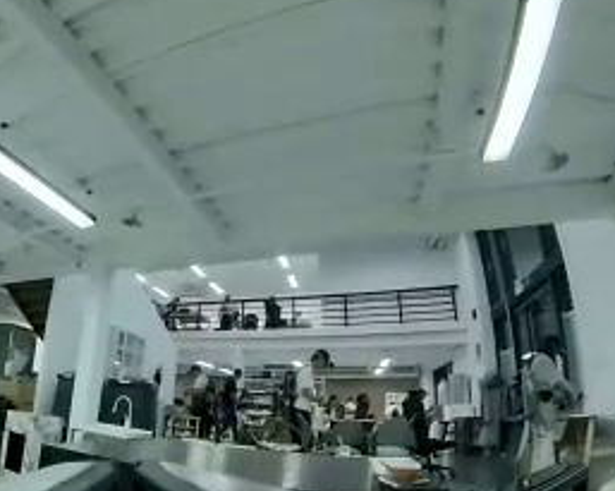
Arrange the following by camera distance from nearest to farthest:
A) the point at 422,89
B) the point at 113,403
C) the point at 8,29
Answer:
the point at 8,29 → the point at 422,89 → the point at 113,403

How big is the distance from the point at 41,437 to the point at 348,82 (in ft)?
13.305

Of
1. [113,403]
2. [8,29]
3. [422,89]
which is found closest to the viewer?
[8,29]

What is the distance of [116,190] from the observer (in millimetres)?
2883

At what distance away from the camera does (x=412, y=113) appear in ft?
8.316

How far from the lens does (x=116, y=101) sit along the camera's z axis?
1.922 metres

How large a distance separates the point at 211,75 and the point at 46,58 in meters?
0.938

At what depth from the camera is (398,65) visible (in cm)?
216.5

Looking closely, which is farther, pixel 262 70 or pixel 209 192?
pixel 209 192

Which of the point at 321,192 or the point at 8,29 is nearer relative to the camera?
the point at 8,29

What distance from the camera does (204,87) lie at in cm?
210.0

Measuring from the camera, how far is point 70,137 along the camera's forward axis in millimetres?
2194

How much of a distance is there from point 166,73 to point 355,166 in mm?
1617

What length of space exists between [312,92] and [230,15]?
2.373 feet

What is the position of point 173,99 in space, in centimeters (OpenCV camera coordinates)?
(-76.7, -94.2, 212.4)

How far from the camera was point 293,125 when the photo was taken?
8.308ft

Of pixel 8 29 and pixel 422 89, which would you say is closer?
pixel 8 29

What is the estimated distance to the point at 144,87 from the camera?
1.984 metres

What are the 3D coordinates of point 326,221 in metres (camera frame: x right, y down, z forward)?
(0.179, -0.222, 3.600)

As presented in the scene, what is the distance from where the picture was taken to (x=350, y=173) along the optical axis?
10.189 feet

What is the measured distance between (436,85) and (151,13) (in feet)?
5.532

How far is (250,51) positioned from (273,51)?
0.129 m

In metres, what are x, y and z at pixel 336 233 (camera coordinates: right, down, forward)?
(0.263, -0.109, 3.557)
